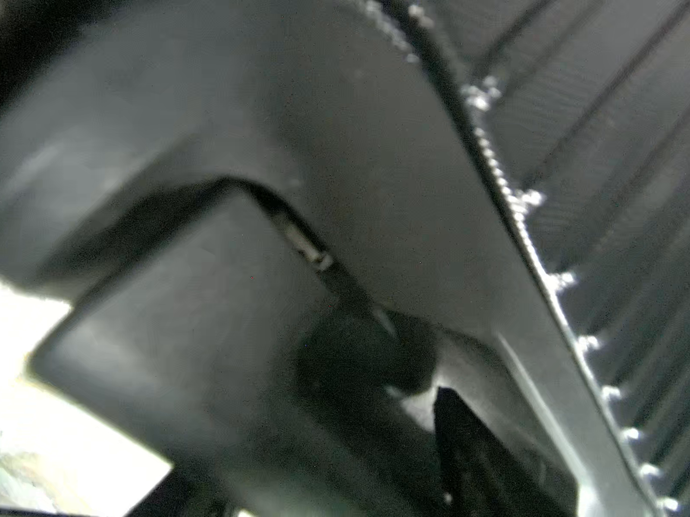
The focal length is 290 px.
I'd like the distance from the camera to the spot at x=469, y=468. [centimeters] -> 6.5 cm
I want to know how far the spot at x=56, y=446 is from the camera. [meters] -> 0.218 m
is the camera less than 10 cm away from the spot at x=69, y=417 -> No
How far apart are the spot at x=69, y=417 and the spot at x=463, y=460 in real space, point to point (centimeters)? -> 28.0 cm
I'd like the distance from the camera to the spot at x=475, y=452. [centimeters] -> 6.9 cm
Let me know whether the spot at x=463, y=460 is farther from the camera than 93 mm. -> No
